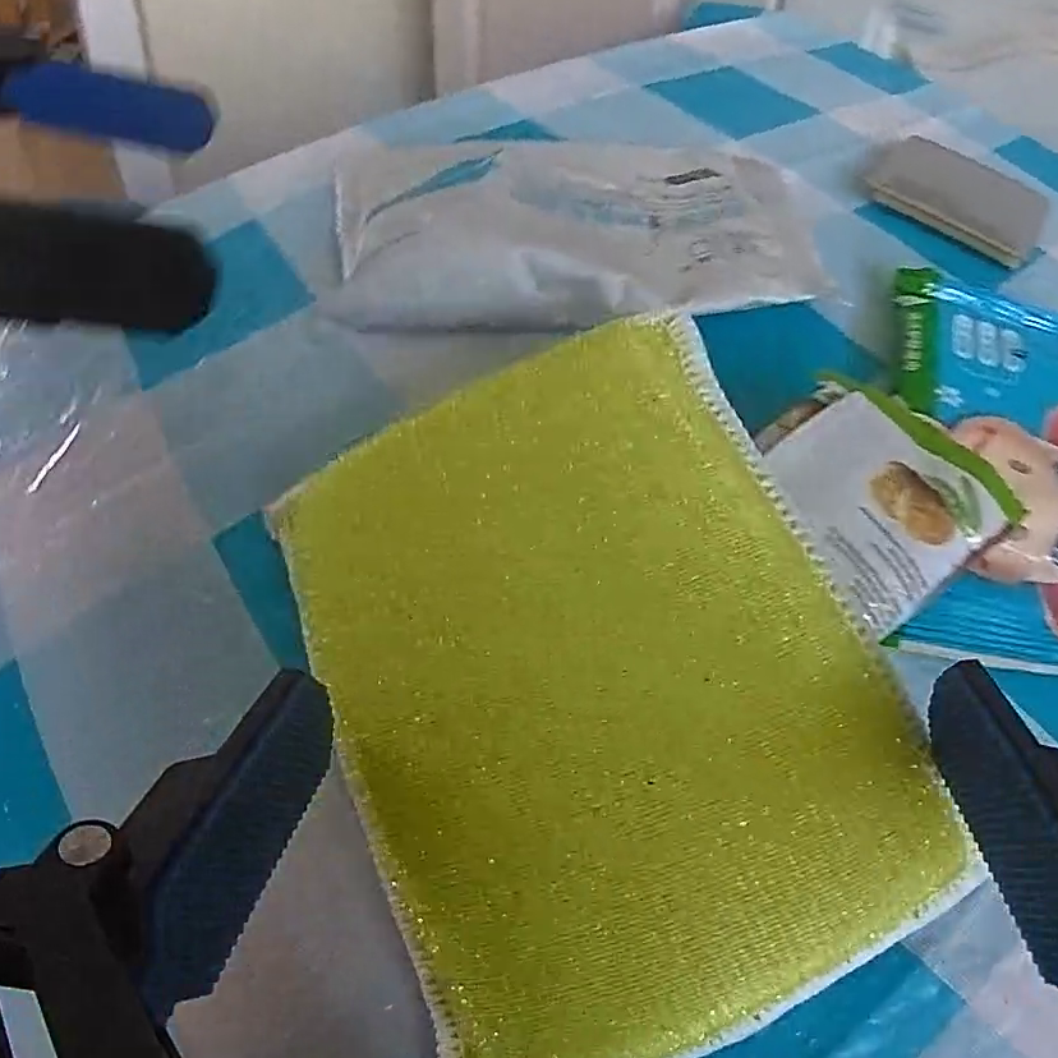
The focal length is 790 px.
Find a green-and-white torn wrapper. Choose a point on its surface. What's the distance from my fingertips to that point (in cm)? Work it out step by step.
Where the fingertips would meet: pixel (644, 675), depth ≈ 12.9 cm
Green-and-white torn wrapper: pixel (891, 498), depth ≈ 14.4 cm
Ahead = object depth - fingertip depth = 14.4 - 12.9 = 1.5 cm
Right of the fingertips ≈ 4.7 cm
Down from the fingertips ≈ -2.9 cm
Distance = sqrt(ahead^2 + right^2 + down^2) = sqrt(1.5^2 + 4.7^2 + (-2.9)^2) = 5.7 cm
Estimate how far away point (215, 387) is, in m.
0.180
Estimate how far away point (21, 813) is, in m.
0.107
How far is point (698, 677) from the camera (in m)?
0.113
